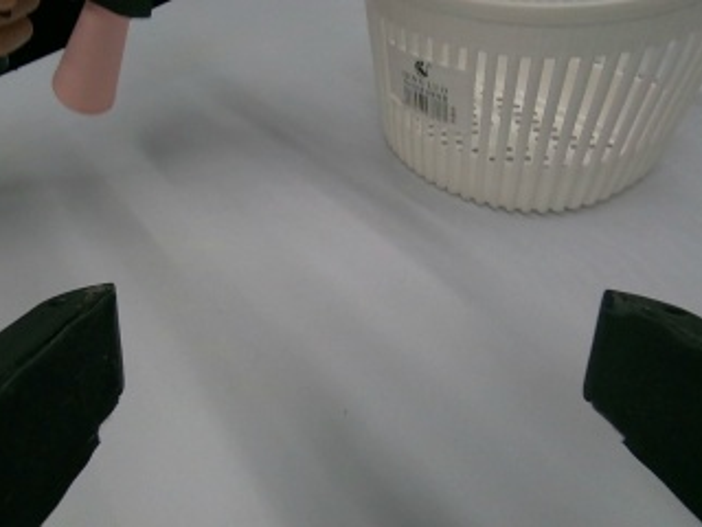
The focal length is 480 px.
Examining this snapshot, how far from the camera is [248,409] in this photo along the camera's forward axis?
19.0 centimetres

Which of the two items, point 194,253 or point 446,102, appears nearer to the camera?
point 446,102

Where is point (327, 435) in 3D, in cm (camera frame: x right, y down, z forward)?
(-0.9, 6.5, 18.0)

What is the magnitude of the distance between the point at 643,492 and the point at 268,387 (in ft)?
0.44

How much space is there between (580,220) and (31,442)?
23.6 cm

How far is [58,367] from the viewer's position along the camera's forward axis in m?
0.06

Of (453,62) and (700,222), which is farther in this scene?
(700,222)

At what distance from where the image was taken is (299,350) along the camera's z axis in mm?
205

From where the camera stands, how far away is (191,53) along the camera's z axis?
405 mm

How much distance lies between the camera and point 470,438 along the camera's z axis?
0.17 metres

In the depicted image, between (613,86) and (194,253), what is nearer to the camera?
(613,86)

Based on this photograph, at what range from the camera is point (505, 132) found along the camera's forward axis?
206 mm

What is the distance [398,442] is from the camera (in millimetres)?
176

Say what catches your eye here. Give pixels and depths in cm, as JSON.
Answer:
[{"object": "basket", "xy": [540, 99], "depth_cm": 20.0}]

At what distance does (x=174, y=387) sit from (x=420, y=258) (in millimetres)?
126

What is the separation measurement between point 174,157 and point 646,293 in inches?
10.70

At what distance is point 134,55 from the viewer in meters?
0.42

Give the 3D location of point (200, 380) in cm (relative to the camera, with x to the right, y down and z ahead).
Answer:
(-6.5, 5.1, 20.0)
